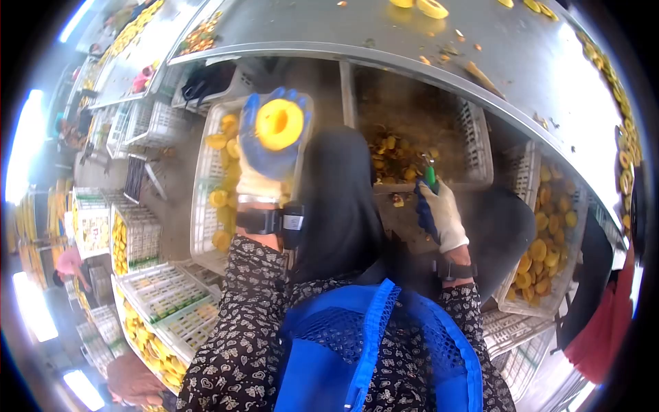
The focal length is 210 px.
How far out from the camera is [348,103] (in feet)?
1.49

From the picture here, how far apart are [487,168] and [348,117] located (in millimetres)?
356

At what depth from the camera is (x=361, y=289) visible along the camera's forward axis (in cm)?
25.7

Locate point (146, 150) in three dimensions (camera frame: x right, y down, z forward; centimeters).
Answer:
(-126.6, -43.8, 101.0)

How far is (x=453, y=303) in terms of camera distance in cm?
26.6

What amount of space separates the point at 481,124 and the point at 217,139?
0.77 meters

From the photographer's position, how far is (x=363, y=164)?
32.6cm

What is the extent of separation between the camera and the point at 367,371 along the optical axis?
0.12 metres

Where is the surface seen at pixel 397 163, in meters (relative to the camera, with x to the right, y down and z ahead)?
(0.207, -0.147, 0.587)

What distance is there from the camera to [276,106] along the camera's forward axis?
0.869 ft

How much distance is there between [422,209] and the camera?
33.7 centimetres

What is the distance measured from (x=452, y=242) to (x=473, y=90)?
24.8 cm

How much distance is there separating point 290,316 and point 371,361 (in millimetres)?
183

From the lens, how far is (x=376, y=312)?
0.20m

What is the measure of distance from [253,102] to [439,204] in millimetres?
324

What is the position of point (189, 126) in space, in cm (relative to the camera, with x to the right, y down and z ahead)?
(-73.1, -46.2, 87.3)

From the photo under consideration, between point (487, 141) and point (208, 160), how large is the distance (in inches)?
31.39

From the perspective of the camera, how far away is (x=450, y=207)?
0.979ft
